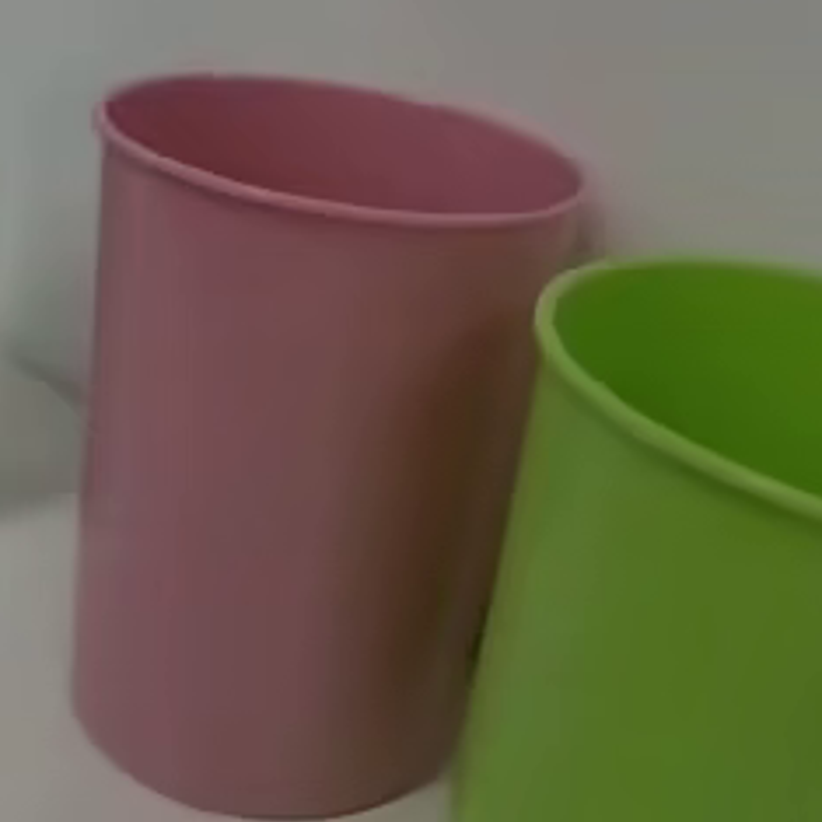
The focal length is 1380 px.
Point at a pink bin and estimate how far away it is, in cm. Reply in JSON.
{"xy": [309, 376], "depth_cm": 40.4}
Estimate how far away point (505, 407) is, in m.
0.439
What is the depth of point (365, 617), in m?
0.447
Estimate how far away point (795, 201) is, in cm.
44.0
